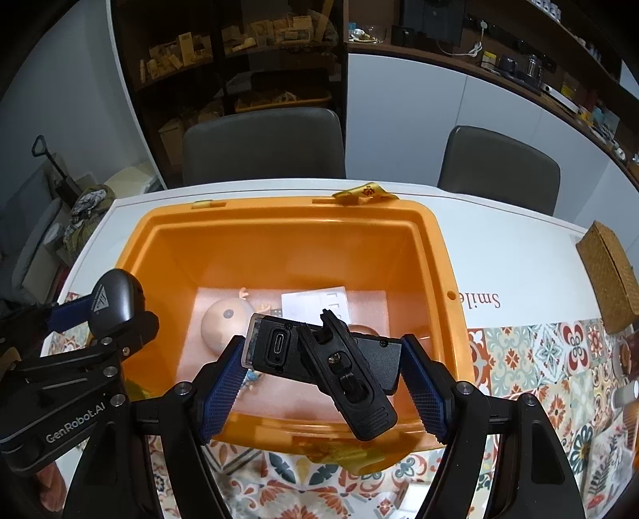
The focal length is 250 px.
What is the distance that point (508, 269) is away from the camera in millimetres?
337

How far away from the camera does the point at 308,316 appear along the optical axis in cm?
27.0

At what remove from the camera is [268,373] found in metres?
0.098

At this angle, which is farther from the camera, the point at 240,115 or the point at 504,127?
the point at 504,127

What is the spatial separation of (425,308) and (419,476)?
20.2 centimetres

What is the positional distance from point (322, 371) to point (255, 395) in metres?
0.208

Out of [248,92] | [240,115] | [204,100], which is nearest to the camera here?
[240,115]

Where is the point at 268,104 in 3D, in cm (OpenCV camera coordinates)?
(-20.5, -64.7, 75.5)

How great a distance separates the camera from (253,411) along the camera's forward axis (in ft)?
0.763

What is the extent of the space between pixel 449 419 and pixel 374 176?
91.9 cm

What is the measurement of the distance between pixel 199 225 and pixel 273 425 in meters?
0.190

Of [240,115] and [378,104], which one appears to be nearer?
[240,115]

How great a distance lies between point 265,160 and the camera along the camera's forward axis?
0.489 meters

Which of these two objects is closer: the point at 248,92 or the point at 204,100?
the point at 248,92

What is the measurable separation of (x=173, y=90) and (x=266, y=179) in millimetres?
909

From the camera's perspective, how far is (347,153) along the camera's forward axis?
782 mm

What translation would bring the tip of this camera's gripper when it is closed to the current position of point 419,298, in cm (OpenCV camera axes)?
(7.5, -1.8, 5.6)

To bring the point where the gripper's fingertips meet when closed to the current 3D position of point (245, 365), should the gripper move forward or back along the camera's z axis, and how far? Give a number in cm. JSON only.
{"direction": "back", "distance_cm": 3.0}

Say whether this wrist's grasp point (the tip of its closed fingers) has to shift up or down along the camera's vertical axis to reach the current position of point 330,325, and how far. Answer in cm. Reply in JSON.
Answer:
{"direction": "up", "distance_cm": 1.8}

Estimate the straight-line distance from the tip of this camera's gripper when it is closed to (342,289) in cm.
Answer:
16.1

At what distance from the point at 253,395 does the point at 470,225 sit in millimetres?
443

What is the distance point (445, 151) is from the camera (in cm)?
40.7

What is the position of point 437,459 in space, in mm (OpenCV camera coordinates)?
(130, 208, 198)

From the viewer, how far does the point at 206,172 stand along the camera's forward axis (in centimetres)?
49.5

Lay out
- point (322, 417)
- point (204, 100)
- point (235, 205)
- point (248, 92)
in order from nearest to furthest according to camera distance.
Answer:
point (235, 205)
point (322, 417)
point (248, 92)
point (204, 100)

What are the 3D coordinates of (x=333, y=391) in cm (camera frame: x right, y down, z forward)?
(0.3, 3.7, 7.2)

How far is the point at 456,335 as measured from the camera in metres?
0.137
